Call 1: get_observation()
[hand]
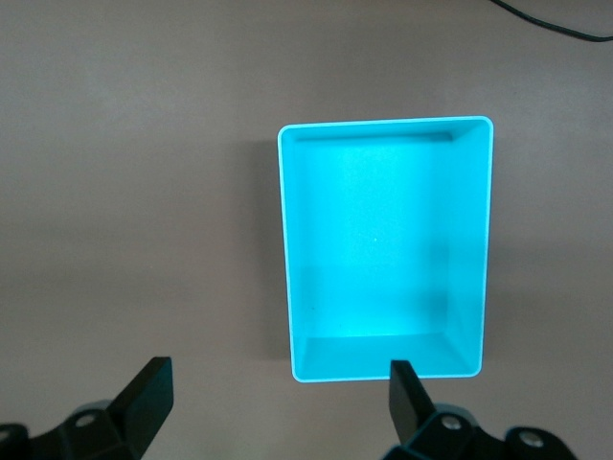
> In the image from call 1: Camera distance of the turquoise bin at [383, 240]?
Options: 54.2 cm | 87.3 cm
54.2 cm
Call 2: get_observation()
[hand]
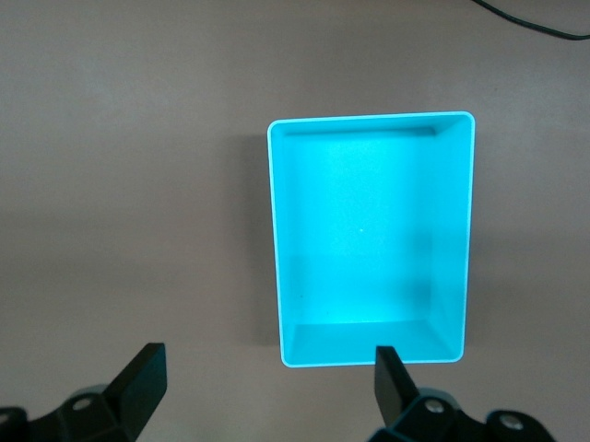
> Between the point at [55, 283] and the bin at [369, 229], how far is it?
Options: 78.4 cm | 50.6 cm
50.6 cm
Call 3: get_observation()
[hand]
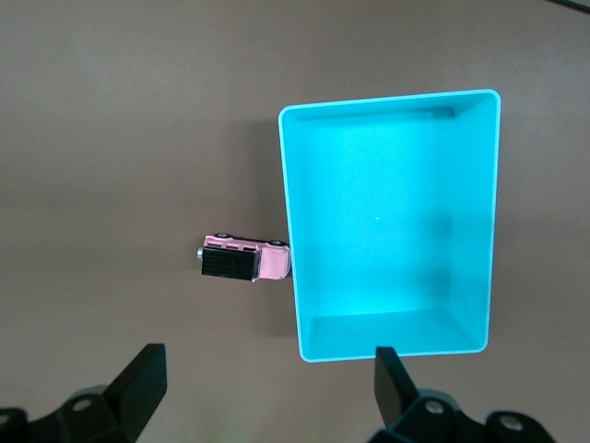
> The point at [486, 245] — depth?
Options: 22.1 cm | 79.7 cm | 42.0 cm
42.0 cm
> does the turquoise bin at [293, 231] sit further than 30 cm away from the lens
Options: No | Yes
Yes
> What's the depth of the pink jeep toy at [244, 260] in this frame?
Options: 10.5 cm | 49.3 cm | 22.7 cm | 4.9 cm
49.3 cm
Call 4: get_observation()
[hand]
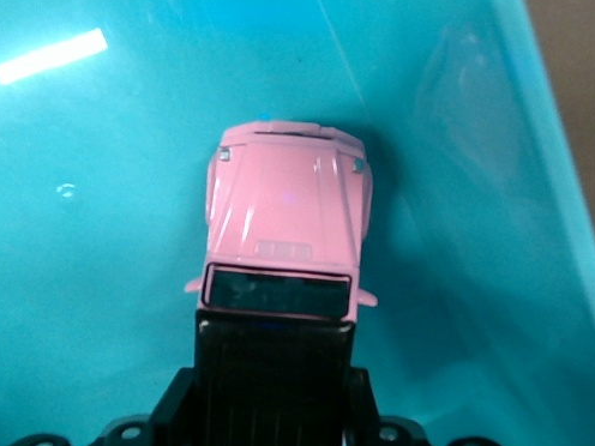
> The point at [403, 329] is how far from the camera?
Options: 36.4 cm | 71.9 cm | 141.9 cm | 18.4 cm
18.4 cm
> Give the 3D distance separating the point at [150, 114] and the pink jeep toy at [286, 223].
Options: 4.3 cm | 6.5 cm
6.5 cm
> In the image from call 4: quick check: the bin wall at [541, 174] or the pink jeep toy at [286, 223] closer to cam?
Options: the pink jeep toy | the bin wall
the bin wall
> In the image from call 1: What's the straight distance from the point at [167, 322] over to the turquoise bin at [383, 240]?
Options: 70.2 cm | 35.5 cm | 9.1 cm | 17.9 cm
35.5 cm
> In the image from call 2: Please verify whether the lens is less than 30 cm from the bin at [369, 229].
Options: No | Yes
No
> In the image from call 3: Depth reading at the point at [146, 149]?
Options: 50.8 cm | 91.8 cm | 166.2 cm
50.8 cm
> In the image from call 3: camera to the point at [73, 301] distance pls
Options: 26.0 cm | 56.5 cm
56.5 cm
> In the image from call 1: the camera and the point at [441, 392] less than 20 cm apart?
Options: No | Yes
No
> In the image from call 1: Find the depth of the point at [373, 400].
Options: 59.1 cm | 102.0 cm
59.1 cm
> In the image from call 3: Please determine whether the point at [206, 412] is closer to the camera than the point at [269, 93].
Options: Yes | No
No
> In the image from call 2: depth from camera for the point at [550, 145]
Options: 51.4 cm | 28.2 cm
51.4 cm
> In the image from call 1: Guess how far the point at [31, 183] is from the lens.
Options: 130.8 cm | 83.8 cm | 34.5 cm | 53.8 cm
53.8 cm
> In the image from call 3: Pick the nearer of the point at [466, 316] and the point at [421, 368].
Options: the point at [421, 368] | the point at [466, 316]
the point at [466, 316]
